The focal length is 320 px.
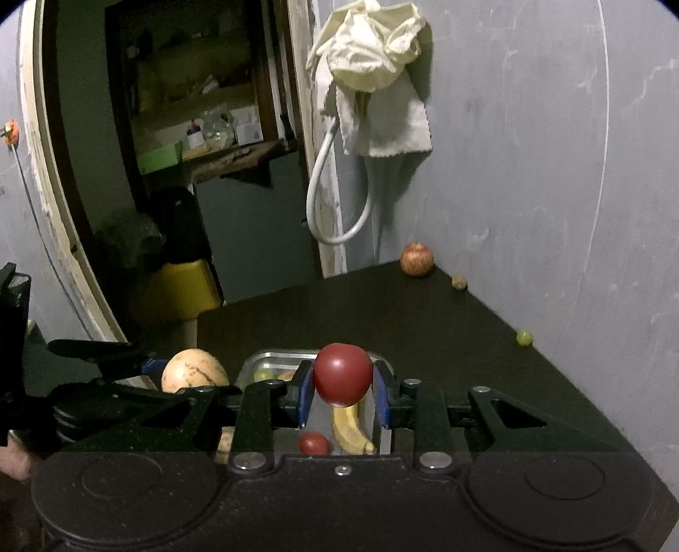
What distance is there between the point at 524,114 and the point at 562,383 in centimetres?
35.9

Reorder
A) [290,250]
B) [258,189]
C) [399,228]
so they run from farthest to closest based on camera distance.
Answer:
[290,250] > [258,189] > [399,228]

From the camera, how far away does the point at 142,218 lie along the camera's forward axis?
1.407m

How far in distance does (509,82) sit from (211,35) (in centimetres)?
191.0

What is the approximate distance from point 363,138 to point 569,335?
494mm

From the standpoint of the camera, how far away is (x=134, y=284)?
1496 mm

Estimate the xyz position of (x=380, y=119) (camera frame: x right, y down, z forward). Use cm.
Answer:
(6.7, -32.5, 53.1)

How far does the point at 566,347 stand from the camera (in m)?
0.352

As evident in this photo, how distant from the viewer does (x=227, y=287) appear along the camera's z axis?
122.8cm

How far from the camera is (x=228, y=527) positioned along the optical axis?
0.118 feet

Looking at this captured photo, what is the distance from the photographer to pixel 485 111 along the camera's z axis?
0.369 metres

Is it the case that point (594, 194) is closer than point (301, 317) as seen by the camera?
Yes

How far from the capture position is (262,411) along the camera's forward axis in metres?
0.078

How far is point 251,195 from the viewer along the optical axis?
1088 millimetres

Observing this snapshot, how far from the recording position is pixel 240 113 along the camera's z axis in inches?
65.03

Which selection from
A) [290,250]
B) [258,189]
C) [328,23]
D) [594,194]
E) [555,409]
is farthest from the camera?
[290,250]

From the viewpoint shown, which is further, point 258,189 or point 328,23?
point 258,189

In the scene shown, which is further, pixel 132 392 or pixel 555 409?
pixel 555 409

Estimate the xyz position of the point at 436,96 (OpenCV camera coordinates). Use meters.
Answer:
(0.157, -0.334, 0.450)

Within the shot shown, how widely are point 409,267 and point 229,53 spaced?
71.48 inches

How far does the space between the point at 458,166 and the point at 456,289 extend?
218mm

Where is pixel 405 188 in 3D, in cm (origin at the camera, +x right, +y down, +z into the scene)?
(13.1, -22.3, 65.4)

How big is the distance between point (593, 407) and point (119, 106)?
226.9cm
